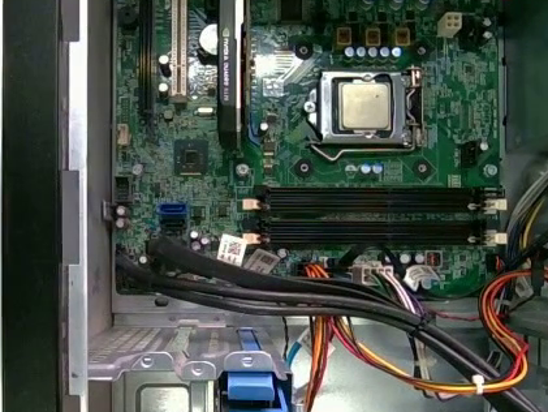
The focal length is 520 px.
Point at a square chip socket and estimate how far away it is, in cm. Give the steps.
Location: (367, 111)
Edge pixels: (308, 116), (421, 112)
Span in pixels = √((421 - 308)² + (116 - 112)²) = 113 px
Actual span ≈ 7.2 cm
Depth = focal length · actual span / span in pixels = 520 · 7.2 / 113 = 33.1 cm
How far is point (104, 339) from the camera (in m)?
0.272
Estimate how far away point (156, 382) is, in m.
0.341
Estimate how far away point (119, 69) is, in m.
0.329
